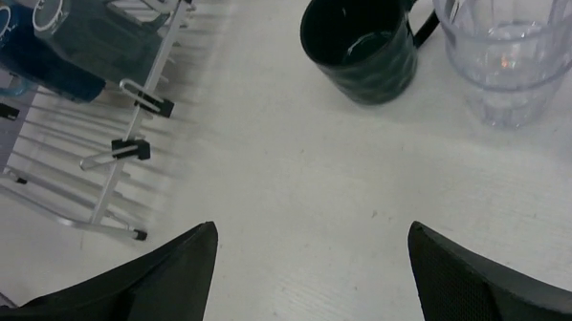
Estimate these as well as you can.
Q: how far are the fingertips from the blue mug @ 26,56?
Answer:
About 0.434 m straight-line.
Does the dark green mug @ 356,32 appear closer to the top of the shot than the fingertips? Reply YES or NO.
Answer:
YES.
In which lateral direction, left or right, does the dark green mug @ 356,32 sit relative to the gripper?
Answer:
Looks like right.
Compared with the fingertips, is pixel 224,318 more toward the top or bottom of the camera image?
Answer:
Pixel 224,318 is nearer the bottom of the camera image than the fingertips.
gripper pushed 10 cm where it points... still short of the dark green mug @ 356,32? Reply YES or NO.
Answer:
YES
